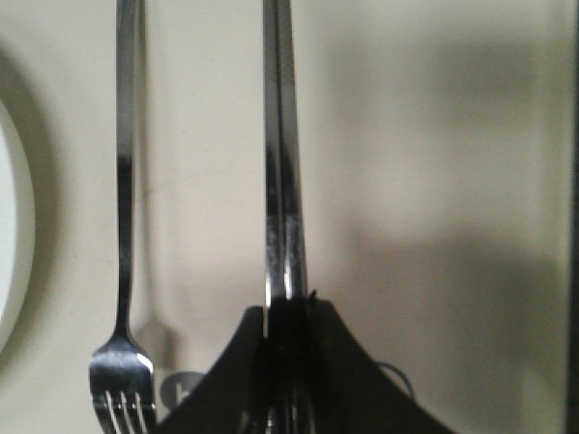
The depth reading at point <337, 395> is 3.0 inches.
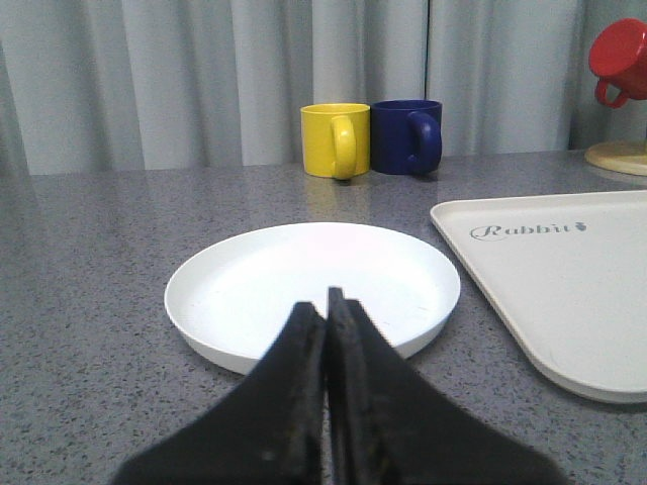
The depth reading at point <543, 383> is 9.7 inches.
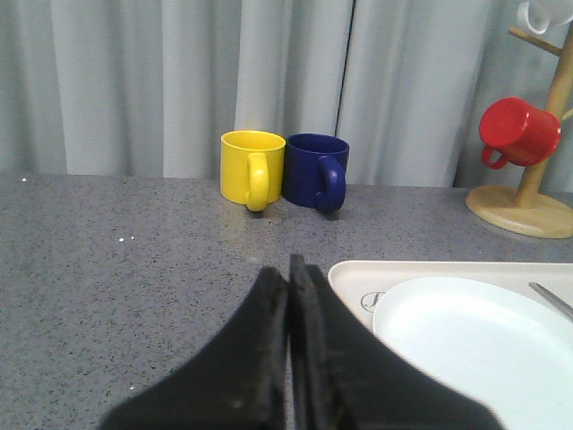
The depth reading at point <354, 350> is 3.0 inches.
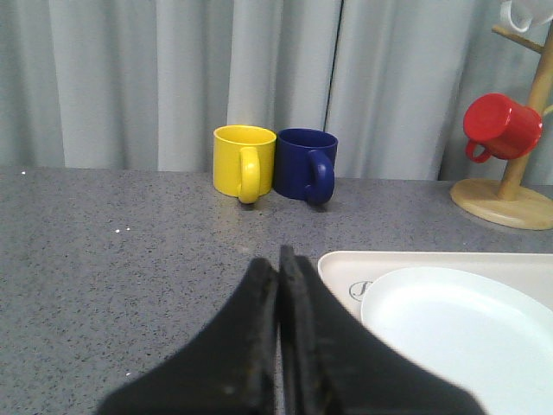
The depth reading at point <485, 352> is 14.2 inches.
